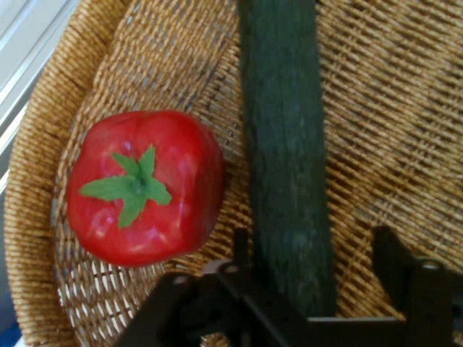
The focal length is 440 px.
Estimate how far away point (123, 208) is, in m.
0.189
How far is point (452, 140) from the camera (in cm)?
21.6
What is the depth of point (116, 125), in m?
0.197
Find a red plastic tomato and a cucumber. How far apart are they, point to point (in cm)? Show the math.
Red plastic tomato: pixel (145, 186), depth ≈ 18.9 cm
Cucumber: pixel (280, 65), depth ≈ 18.7 cm
Offset across the image ≈ 7.8 cm
Depth offset = 18.9 - 18.7 = 0.2 cm
Distance = sqrt(offset across the image^2 + depth offset^2) = sqrt(7.8^2 + 0.2^2) = 7.8 cm
